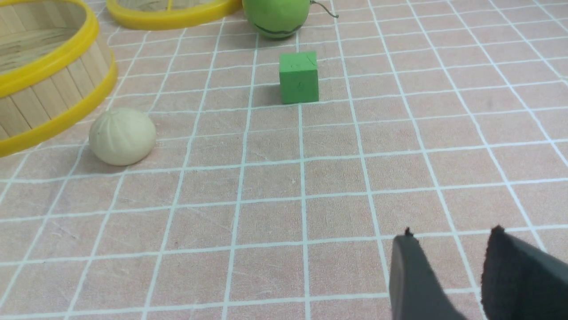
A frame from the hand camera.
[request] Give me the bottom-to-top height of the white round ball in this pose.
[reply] 3.8 cm
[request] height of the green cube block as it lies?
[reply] 3.4 cm
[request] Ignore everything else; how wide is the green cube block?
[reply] 3.4 cm
